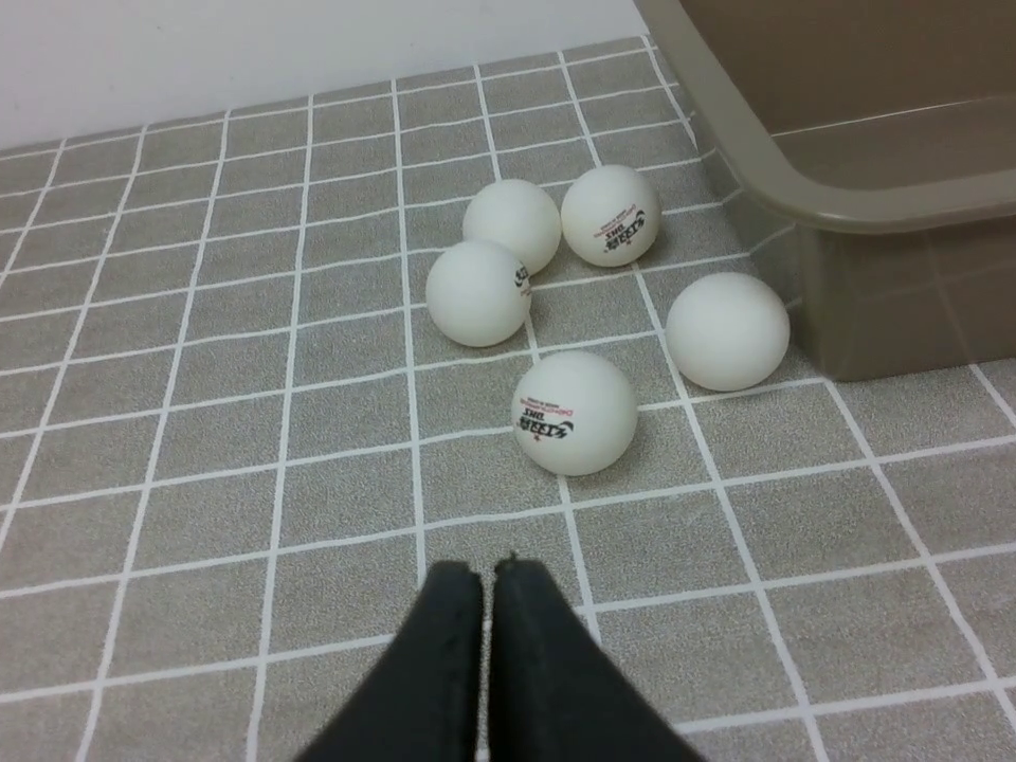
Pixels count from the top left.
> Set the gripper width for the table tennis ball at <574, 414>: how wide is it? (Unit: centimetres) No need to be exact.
4 cm wide.
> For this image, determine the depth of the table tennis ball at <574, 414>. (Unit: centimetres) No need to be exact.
It's about 30 cm away.
